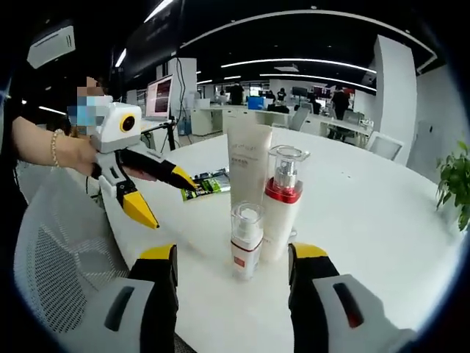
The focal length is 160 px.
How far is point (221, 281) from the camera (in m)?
0.185
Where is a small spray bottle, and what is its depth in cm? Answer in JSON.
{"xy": [246, 240], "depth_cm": 14.2}
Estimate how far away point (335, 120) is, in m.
2.455
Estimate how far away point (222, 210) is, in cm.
32.4
